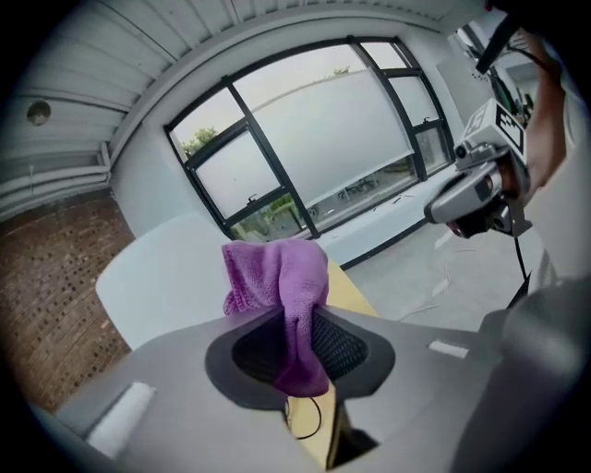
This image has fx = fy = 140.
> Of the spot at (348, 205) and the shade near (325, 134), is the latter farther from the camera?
No
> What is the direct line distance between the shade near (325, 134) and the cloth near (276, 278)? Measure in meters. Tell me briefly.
About 1.66 meters apart.
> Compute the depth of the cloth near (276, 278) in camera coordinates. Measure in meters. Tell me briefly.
Approximately 0.10 meters.
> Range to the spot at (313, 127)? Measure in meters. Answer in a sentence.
It's 1.25 meters away.
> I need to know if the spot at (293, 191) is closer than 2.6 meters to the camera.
Yes
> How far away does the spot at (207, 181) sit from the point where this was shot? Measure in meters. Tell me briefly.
1.39 meters, roughly.
